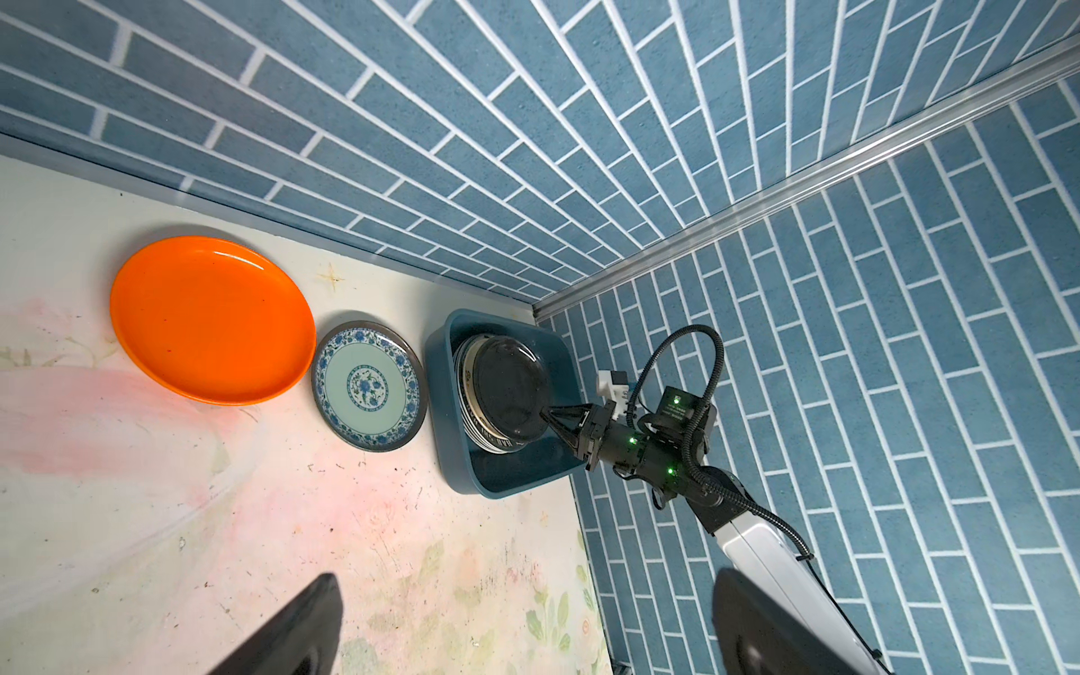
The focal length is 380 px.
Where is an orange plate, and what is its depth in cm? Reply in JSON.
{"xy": [211, 315], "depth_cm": 34.6}
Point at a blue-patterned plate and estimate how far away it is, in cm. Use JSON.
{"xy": [369, 385], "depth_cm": 45.9}
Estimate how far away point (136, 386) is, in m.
0.298
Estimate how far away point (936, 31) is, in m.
0.403
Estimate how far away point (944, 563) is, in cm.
51.7
